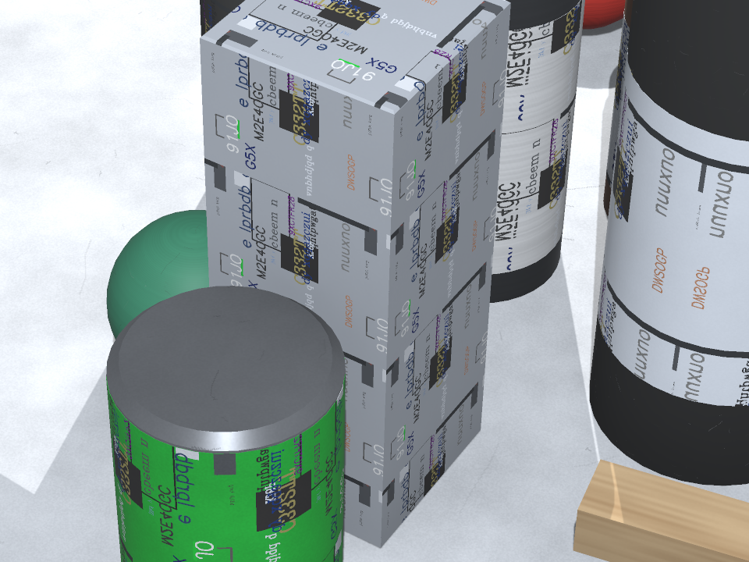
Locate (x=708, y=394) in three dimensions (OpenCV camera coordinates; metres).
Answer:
(0.116, 0.039, 0.787)

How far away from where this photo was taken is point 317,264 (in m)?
0.722

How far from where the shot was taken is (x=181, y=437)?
67.8 cm

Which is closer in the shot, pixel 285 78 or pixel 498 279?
pixel 285 78

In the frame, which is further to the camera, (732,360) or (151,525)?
(732,360)

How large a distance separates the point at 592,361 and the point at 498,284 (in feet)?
0.193

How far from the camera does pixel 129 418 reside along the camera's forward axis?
68.6 cm

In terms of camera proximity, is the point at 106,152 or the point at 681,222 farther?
the point at 106,152

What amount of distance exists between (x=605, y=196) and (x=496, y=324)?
0.087m

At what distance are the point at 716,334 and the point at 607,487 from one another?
66 mm

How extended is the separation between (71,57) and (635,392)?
13.08 inches

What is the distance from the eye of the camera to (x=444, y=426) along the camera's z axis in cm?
79.9

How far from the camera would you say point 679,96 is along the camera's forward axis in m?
0.717

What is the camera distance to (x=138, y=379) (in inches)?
27.28

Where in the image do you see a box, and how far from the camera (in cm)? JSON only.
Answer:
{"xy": [367, 210], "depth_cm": 69.5}

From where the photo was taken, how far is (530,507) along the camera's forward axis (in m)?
0.806

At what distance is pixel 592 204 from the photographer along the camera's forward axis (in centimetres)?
93.4

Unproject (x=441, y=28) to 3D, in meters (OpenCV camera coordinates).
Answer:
(0.020, -0.077, 0.697)
